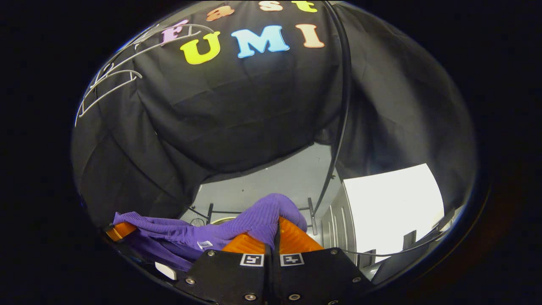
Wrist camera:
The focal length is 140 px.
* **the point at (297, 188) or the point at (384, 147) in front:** The point at (384, 147).
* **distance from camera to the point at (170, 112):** 30.3 inches.
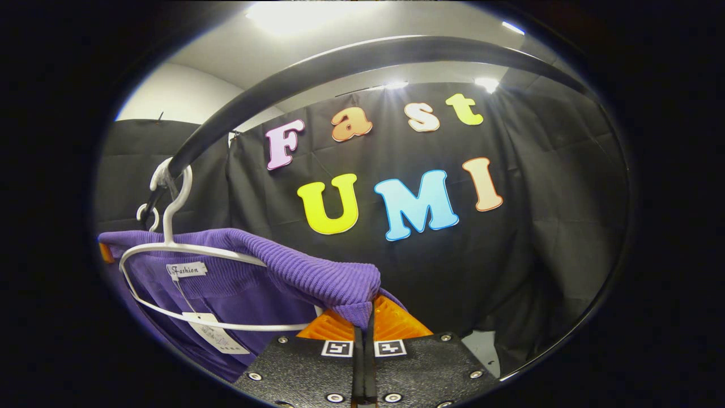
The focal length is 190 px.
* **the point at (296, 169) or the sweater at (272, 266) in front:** The sweater at (272, 266).
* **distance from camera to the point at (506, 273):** 29.7 inches.
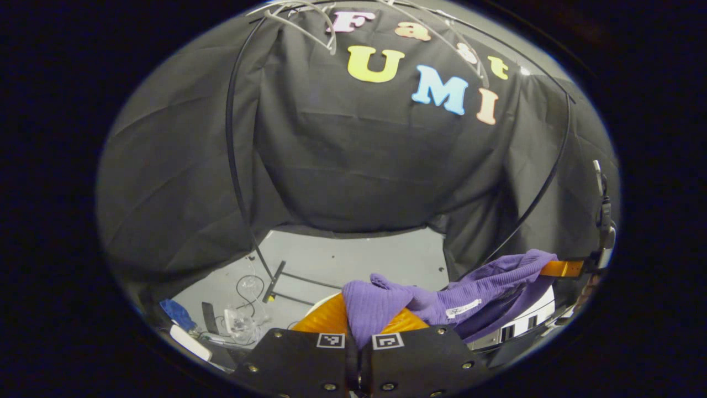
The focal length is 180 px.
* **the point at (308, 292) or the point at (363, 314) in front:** The point at (363, 314).
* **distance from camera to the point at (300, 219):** 53.1 inches.
